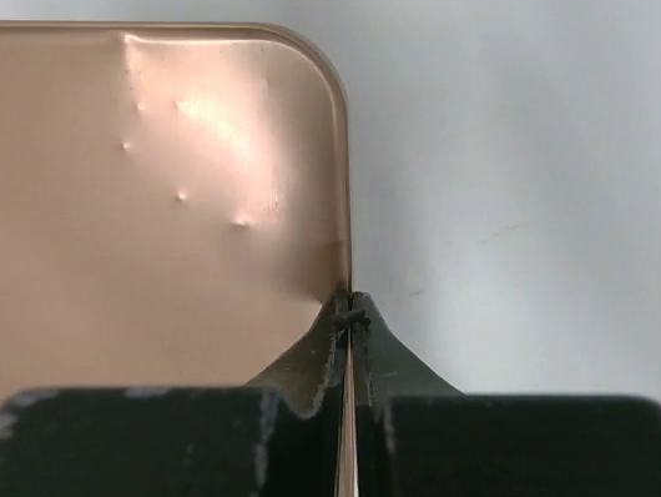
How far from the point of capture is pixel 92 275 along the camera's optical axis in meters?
0.16

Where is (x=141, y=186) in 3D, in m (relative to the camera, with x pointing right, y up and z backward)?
(-0.055, 0.018, -0.143)

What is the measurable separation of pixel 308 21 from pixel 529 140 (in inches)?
5.23

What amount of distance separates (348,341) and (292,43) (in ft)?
0.25

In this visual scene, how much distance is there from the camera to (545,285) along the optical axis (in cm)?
24.9

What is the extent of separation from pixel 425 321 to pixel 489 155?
9.8 cm

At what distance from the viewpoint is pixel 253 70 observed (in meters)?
0.13

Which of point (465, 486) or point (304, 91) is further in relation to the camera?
point (304, 91)

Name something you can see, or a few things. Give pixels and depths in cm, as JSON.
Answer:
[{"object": "lifted lid", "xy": [137, 216], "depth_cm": 14.7}]

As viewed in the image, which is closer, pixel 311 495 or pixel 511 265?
pixel 311 495

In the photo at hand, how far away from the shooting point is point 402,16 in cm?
24.6

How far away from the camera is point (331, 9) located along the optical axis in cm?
25.7

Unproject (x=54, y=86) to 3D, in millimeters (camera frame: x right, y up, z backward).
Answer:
(-74, 44, -134)

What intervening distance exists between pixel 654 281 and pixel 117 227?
24.0 centimetres

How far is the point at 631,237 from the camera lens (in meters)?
0.23

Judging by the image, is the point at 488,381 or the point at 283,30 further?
the point at 488,381

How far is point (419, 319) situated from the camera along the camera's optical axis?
0.906 ft

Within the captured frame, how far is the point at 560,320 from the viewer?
9.86 inches
